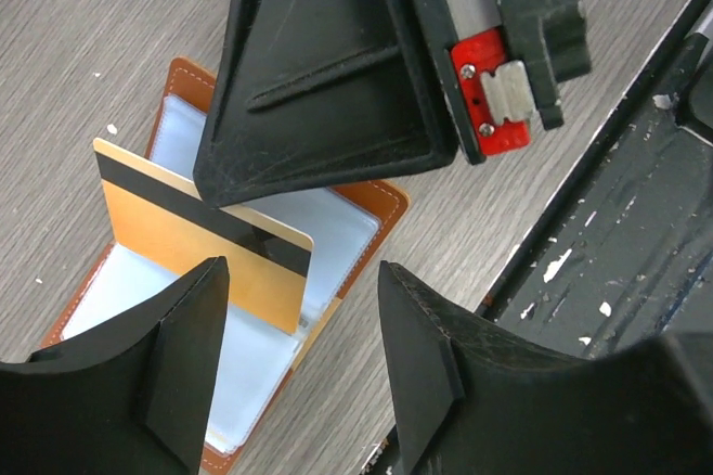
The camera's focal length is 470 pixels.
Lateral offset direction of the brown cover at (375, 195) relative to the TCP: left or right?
The answer is right.
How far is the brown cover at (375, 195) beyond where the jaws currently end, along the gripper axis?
0.032 metres ahead.
